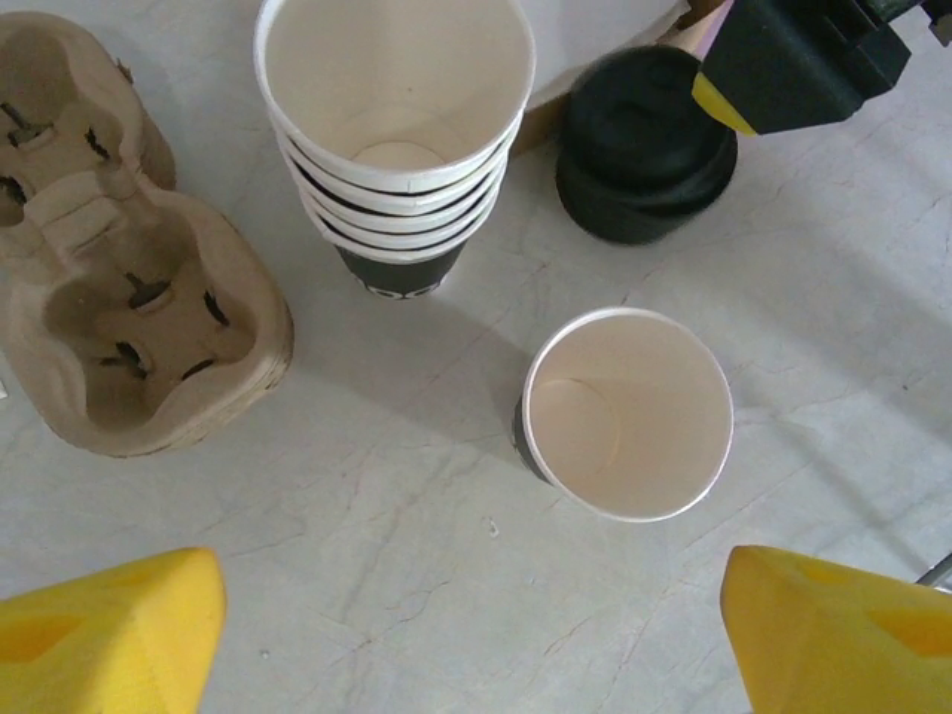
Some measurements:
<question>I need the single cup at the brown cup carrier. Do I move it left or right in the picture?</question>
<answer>left</answer>
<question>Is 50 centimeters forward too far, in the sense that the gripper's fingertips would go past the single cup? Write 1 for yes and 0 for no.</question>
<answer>1</answer>
